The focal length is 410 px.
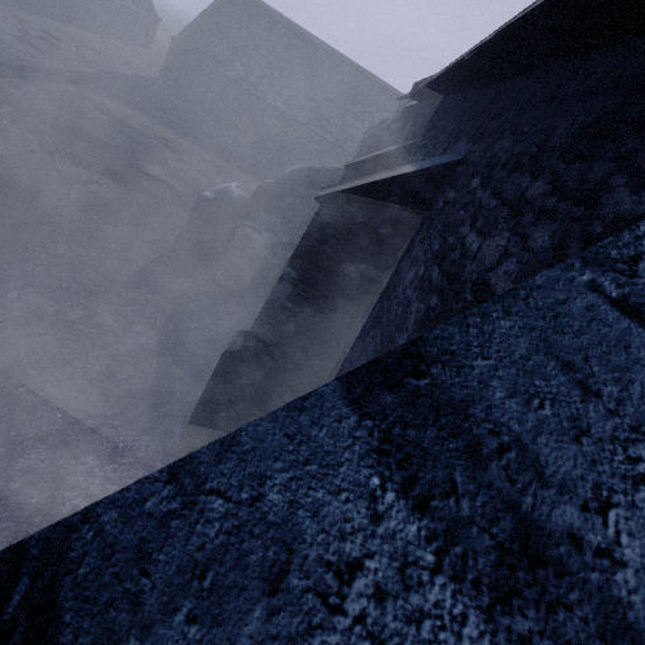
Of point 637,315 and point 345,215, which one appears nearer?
point 637,315

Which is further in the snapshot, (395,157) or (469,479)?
(395,157)

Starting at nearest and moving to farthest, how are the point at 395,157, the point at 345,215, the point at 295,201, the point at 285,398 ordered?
the point at 345,215, the point at 285,398, the point at 395,157, the point at 295,201

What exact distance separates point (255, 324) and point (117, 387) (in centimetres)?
338

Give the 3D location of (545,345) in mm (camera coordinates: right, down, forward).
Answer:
(357, 34, 661)

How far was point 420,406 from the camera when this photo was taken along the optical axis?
0.64m

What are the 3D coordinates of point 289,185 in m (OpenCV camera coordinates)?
(-0.99, -4.13, 12.27)

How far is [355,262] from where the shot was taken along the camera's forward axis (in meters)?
5.00

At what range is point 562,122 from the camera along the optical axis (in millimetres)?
2567

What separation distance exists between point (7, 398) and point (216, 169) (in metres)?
17.2

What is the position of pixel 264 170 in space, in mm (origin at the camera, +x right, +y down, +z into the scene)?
(-3650, -9734, 25931)

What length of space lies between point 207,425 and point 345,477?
6280 mm

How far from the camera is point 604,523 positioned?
1.64 ft

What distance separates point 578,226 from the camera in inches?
74.5

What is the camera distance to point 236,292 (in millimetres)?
12018

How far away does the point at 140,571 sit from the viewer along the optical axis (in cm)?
56

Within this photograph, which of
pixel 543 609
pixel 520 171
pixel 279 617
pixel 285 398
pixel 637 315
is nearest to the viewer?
pixel 543 609

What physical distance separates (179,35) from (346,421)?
39.4 m

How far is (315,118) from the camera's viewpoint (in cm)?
3322

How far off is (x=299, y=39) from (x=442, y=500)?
139ft

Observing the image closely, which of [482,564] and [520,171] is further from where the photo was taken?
[520,171]

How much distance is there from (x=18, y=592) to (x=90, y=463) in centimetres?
644

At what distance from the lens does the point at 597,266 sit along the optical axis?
2.43 ft
